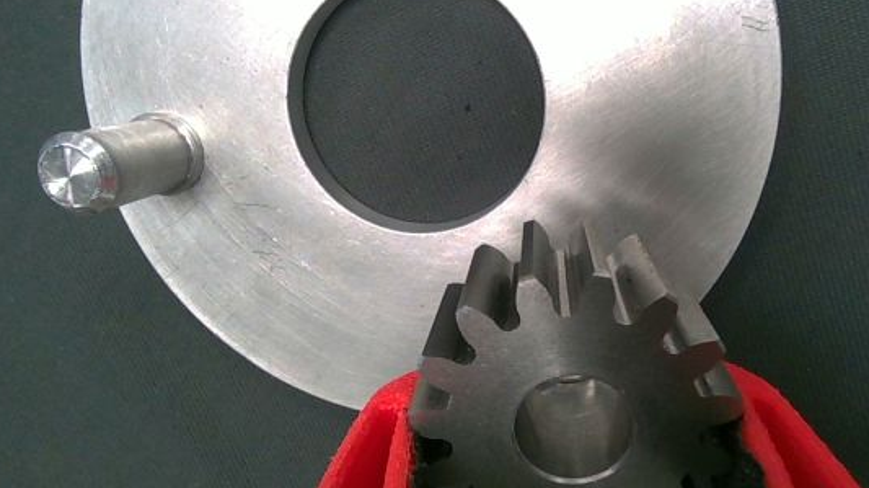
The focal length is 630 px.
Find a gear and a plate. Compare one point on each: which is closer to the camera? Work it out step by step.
Gear: pixel (576, 407), depth ≈ 8.6 cm
Plate: pixel (230, 30), depth ≈ 11.9 cm
Compare the depths: 8.6 < 11.9
Answer: gear
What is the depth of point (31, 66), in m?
0.131
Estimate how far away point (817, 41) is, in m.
0.116
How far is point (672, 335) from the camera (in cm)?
7.9
